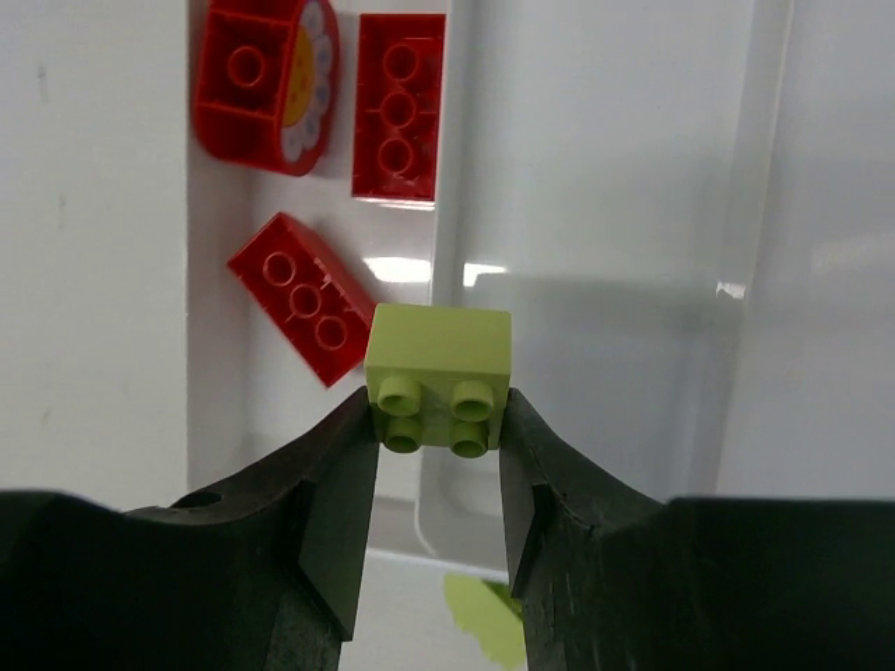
If a photographer sorted just the yellow-green brick @ x=438, y=357 and the red bricks @ x=399, y=125 into near and far layers, would the yellow-green brick @ x=438, y=357 go in the background or the foreground? Answer: the foreground
If the camera's view of one object were obstructed by the other after lining them up, which would be doing the obstructing, the yellow-green brick @ x=438, y=357 or the red bricks @ x=399, y=125? Answer: the yellow-green brick
